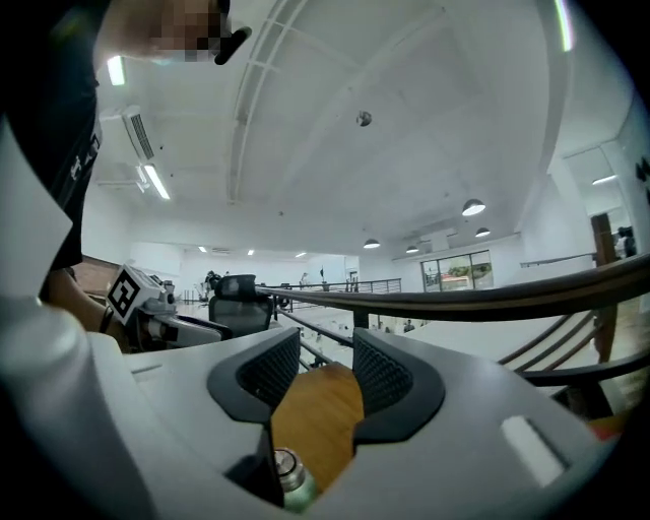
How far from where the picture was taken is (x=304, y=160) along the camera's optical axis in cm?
281.0

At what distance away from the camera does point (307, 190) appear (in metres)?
3.693

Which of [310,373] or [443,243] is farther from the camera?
[443,243]

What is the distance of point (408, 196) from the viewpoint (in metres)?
3.770

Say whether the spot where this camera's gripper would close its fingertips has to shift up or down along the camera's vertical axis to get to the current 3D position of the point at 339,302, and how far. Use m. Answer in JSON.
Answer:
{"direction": "down", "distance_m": 0.174}

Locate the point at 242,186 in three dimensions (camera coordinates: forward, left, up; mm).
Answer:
(3340, 2079, 1686)

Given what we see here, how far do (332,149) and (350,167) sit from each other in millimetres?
592

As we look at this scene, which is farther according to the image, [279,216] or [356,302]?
[279,216]

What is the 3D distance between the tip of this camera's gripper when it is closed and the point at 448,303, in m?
0.394

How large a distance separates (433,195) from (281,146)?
13.103ft

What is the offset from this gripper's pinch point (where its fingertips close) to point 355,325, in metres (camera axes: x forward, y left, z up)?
(0.501, -0.135, -0.250)

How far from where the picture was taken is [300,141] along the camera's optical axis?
2393 mm

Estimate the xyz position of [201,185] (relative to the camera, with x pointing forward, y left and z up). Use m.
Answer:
(2.844, 2.942, 1.630)

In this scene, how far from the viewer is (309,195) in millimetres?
3884

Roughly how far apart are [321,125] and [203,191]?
3160 mm

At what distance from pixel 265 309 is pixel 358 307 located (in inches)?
24.33

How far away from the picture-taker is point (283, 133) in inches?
86.84

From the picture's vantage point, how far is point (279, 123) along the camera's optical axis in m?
2.016

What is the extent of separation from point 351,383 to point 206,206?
4712 millimetres

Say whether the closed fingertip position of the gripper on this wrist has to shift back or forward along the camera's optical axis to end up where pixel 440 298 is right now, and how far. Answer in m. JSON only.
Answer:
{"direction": "forward", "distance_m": 0.239}

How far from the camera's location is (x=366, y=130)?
2.180 meters

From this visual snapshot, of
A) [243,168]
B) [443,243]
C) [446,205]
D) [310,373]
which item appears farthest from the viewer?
[443,243]

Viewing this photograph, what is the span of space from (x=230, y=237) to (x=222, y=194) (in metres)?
1.138

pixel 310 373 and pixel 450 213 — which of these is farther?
pixel 450 213

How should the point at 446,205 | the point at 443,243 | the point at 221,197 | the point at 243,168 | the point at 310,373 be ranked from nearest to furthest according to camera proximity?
the point at 310,373
the point at 243,168
the point at 221,197
the point at 446,205
the point at 443,243

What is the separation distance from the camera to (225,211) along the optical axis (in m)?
3.596

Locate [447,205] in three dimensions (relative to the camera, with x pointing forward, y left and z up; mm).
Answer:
(3912, -3789, 1514)
